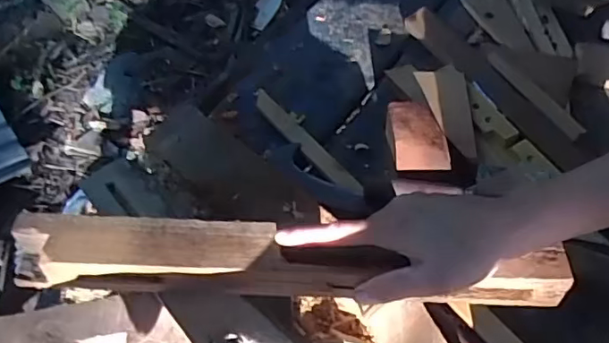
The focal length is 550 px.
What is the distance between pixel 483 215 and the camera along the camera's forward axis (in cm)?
38.6

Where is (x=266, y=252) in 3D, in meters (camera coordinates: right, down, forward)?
(-0.029, 0.062, 0.418)

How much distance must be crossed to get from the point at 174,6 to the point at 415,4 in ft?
3.80

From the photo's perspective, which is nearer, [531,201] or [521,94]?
[531,201]

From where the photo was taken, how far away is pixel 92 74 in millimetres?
1742

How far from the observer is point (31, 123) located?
163.9cm

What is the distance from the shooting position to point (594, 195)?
362 millimetres

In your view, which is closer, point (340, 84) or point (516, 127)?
point (516, 127)

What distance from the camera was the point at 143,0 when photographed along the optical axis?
195.6cm

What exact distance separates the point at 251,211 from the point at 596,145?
498 mm

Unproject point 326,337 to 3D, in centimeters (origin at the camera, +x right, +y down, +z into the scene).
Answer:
(2.1, 15.6, 51.5)

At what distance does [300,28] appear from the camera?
1.02 meters

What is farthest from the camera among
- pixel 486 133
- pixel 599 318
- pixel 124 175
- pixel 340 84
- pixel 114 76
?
pixel 114 76

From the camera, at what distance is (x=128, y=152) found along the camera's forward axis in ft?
5.03

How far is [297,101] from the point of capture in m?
0.85

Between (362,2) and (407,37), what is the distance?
124 mm

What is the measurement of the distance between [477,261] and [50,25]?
182.2 cm

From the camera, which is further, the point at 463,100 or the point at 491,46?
the point at 491,46

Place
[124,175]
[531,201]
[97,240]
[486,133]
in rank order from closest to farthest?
1. [531,201]
2. [97,240]
3. [124,175]
4. [486,133]

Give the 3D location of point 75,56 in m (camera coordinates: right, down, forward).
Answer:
(-0.753, -0.376, 1.802)

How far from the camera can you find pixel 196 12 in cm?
188.5

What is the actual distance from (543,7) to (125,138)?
1.13m

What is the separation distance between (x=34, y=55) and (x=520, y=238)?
178.6cm
